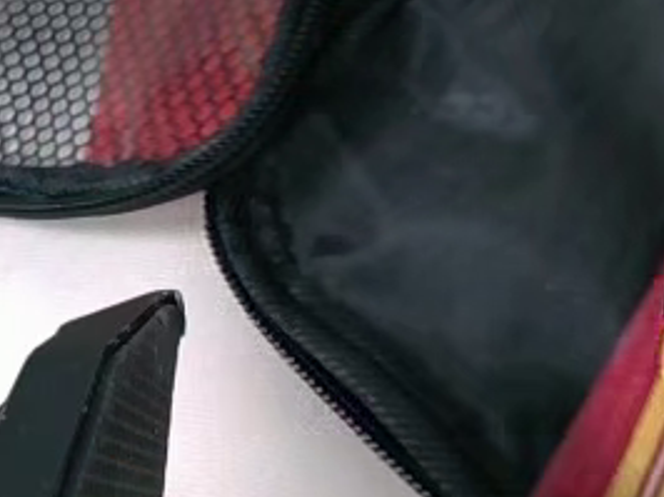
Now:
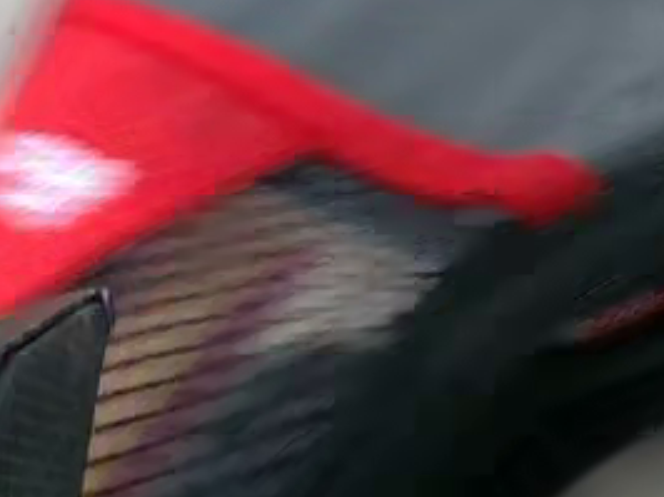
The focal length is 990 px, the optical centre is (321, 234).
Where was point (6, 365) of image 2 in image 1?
on the gripper
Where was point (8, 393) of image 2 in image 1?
on the gripper
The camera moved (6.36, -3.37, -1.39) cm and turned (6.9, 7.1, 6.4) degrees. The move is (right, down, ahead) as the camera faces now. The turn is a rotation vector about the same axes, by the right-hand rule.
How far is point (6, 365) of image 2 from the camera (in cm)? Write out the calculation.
Match in image 1: it moves with the camera, so can't triangulate
Estimated depth ≈ 7.7 cm
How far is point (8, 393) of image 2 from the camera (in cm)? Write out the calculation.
Match in image 1: it moves with the camera, so can't triangulate
Estimated depth ≈ 7.5 cm
